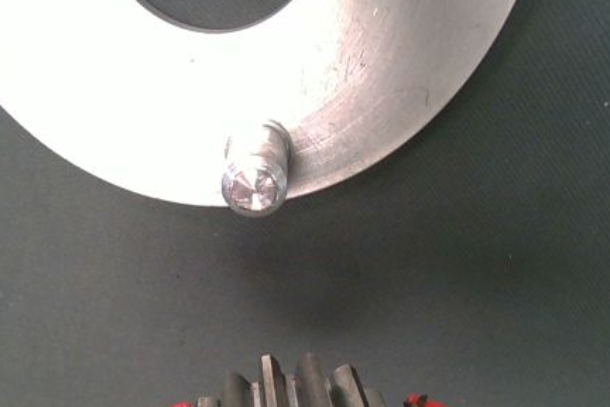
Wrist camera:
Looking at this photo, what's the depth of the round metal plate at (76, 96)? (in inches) Approximately 4.9 inches
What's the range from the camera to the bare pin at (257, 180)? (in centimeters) Approximately 11.4 centimeters
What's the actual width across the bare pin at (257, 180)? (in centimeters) Approximately 1.4 centimeters
